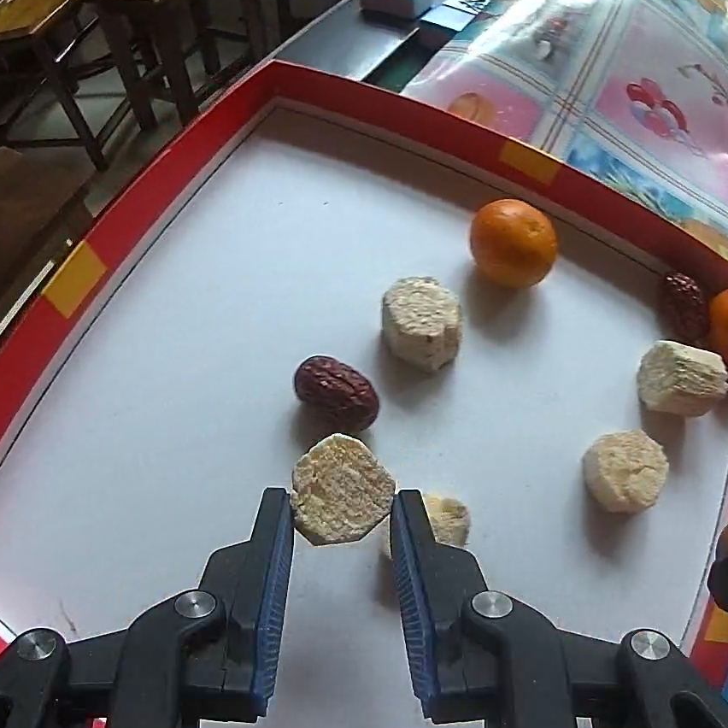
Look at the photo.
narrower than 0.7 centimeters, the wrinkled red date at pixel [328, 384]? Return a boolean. false
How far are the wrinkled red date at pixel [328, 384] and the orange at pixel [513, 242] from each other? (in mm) 81 millimeters
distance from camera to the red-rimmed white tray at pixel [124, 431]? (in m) 0.172 meters
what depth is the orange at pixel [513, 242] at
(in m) 0.170 meters
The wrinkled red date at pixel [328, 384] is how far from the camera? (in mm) 158 millimeters
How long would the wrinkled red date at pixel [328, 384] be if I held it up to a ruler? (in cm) 2.8 centimeters
